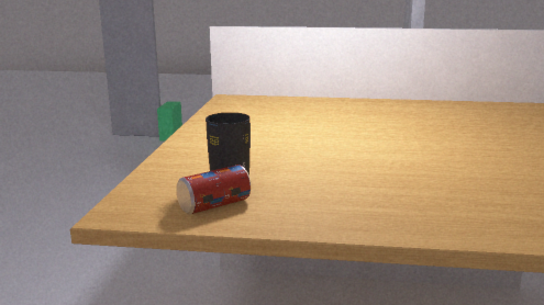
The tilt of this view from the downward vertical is 72°.
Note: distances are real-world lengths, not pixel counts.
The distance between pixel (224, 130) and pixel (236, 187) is 4.5 inches.
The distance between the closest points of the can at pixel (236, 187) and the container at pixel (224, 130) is 0.3 inches.
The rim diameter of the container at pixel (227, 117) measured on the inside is 3.3 inches.
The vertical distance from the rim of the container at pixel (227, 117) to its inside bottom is 5.3 inches.
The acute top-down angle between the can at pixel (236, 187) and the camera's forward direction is 56°.
